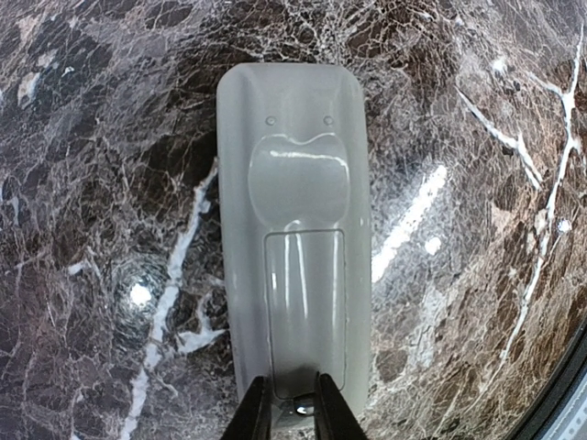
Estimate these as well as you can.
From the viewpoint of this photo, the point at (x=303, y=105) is 9.2 centimetres away.
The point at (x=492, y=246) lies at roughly 12.6 centimetres from the camera.
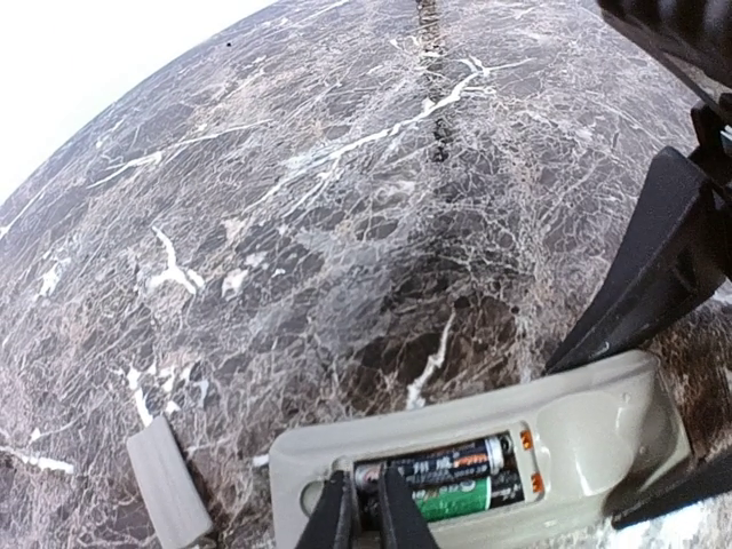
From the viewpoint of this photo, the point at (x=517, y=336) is 13.4 centimetres away.
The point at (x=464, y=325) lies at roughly 14.1 centimetres from the camera.
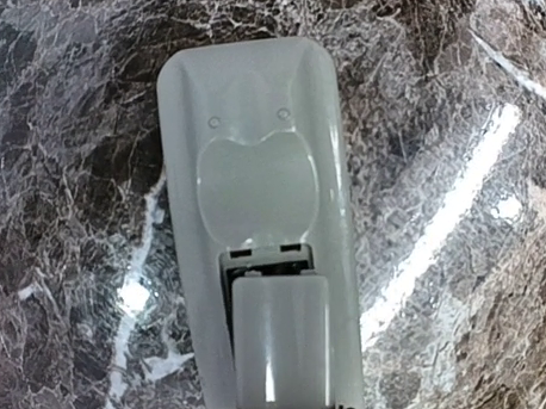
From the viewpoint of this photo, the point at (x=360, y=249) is 12.6 centimetres away.
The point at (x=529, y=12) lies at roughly 11.9 centimetres from the camera.
